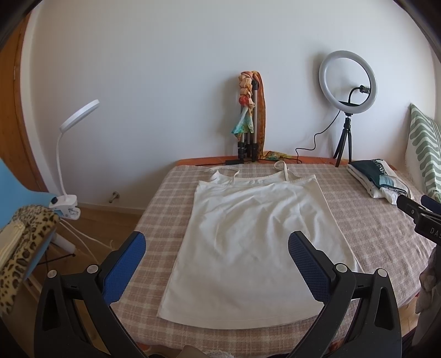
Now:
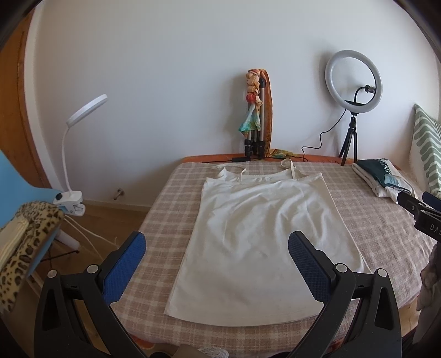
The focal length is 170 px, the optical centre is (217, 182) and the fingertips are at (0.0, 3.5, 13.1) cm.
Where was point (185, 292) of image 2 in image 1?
[177, 295]
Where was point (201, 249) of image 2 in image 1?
[192, 253]
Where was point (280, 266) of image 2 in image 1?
[271, 270]
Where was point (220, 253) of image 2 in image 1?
[211, 257]
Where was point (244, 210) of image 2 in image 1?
[236, 213]
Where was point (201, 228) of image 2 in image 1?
[193, 232]
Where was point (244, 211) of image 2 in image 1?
[235, 215]
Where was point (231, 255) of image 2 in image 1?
[222, 258]
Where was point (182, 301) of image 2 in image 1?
[174, 304]
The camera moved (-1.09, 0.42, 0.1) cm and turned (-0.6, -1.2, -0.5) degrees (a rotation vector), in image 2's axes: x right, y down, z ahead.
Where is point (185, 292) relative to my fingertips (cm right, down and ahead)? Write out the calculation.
Match in image 1: (177, 295)
Lens distortion: too large to triangulate
Depth by eye ≈ 23.3 cm
Right of the camera ≈ -5.2 cm
Down from the camera ≈ 18.0 cm
Offset = (right, down, depth) - fingertips = (-5.2, 18.0, 23.3) - (0.0, 3.5, 13.1) = (-5.2, 14.5, 10.2) cm
Would the fingertips close on that exact spot? no
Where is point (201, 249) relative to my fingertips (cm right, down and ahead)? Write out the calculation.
Match in image 1: (192, 253)
Lens distortion: small
Without the rotation = (192, 253) rotated by (0.6, 1.2, 0.5) degrees = (195, 251)
Parallax in x = 195 - 201 = -6 px, too small to triangulate
Depth by eye ≈ 30.2 cm
Right of the camera ≈ -3.1 cm
Down from the camera ≈ 12.6 cm
Offset = (right, down, depth) - fingertips = (-3.1, 12.6, 30.2) - (0.0, 3.5, 13.1) = (-3.1, 9.1, 17.1) cm
Would the fingertips close on that exact spot? no
